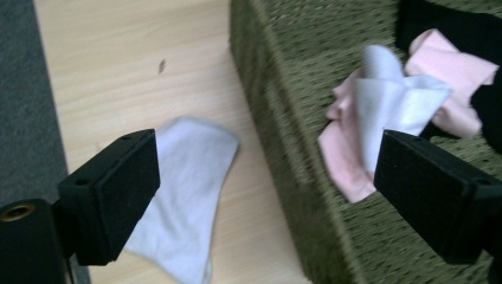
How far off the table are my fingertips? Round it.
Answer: 15 cm
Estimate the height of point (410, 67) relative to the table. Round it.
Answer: 2 cm
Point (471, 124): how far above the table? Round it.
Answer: 5 cm
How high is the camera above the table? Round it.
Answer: 26 cm
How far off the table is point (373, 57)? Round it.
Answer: 6 cm
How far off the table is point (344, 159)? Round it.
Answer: 2 cm
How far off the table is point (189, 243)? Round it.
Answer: 0 cm
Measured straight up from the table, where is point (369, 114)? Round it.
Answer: 6 cm
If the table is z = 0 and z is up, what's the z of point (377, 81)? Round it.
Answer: 6 cm
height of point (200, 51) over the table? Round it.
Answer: 0 cm
